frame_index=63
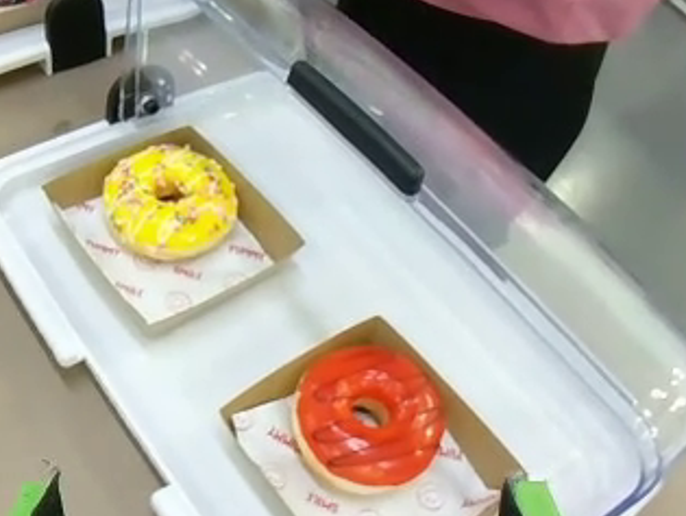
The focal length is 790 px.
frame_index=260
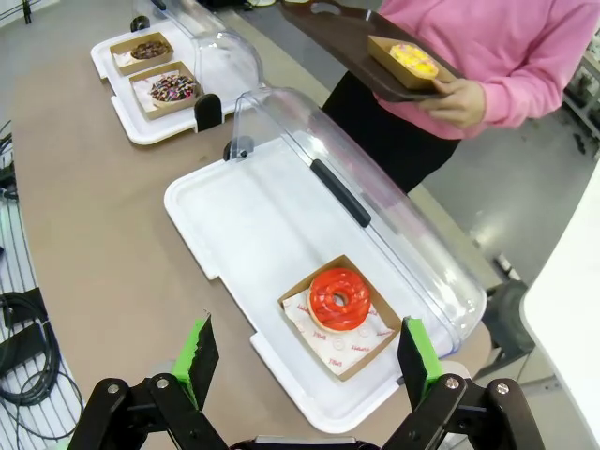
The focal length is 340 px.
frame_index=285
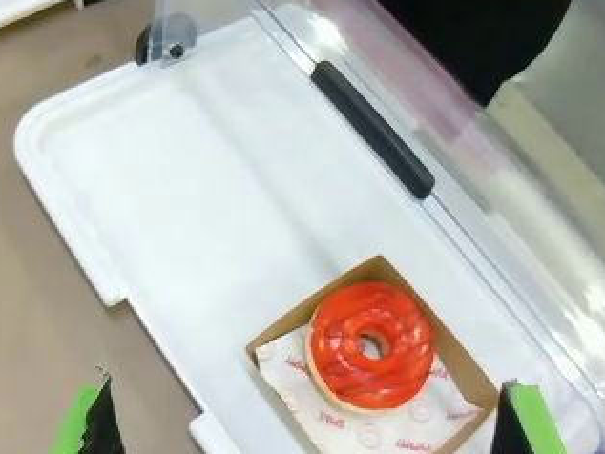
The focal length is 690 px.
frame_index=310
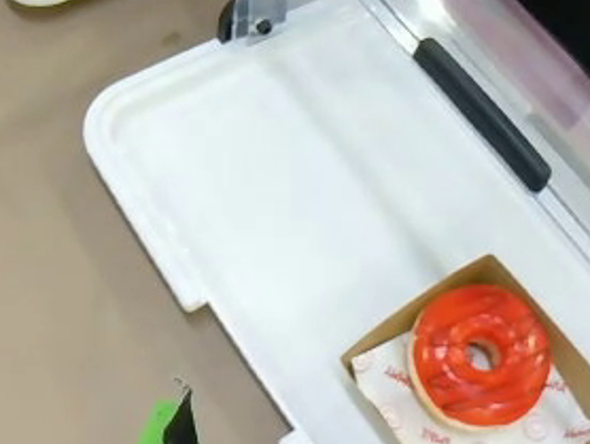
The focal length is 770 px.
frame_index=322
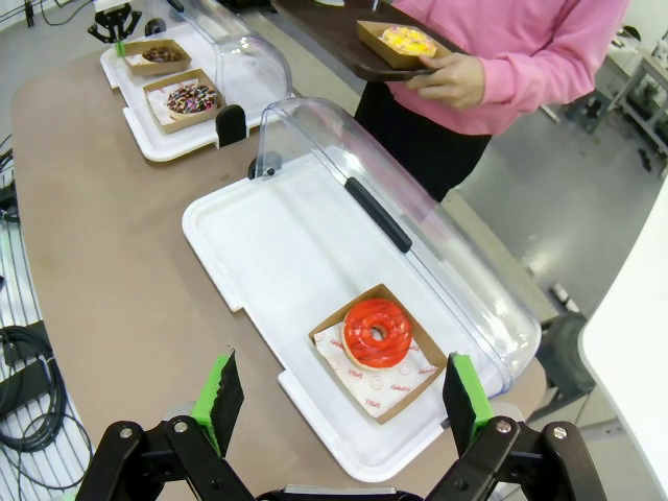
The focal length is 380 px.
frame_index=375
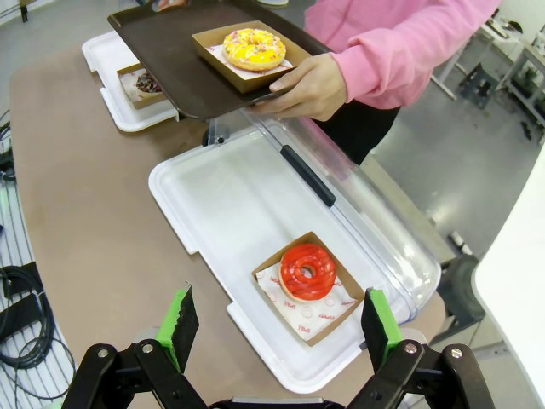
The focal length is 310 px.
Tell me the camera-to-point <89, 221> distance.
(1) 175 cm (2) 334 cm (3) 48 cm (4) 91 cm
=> (3)
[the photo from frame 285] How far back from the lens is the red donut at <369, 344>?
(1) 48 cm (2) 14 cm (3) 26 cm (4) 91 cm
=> (1)
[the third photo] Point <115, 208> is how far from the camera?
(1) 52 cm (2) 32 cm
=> (1)
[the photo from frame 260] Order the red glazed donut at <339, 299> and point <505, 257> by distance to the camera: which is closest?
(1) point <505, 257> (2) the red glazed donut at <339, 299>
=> (2)
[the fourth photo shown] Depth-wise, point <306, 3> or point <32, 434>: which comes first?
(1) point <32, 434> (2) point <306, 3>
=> (1)
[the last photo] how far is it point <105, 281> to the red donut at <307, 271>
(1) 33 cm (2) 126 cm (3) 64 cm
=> (1)
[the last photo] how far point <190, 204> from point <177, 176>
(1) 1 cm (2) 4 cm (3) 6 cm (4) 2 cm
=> (3)
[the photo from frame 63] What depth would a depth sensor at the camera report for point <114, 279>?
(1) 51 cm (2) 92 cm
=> (1)
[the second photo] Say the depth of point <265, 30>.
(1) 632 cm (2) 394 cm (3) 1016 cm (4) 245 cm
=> (4)
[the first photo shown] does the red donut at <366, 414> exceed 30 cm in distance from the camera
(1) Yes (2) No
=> (1)
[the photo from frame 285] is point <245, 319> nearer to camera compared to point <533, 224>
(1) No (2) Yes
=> (1)
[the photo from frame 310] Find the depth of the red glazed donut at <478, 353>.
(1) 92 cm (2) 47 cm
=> (2)
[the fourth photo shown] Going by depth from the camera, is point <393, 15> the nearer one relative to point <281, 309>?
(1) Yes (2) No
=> (1)
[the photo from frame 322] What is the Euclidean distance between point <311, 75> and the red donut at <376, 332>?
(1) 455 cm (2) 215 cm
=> (2)
